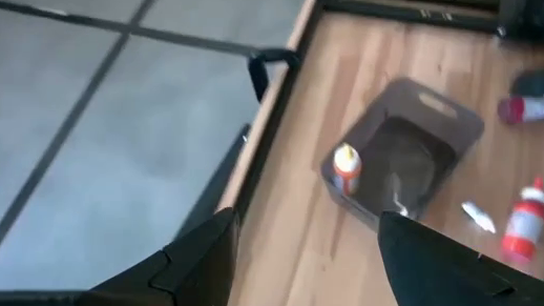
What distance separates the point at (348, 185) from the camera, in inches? 18.6 inches
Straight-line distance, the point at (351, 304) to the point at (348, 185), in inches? 6.2 inches
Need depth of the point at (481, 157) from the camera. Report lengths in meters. 0.494 meters
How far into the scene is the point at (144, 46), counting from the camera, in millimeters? 1948 millimeters
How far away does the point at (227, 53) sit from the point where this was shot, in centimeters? 183.8 centimeters
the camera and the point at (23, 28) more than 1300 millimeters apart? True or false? True
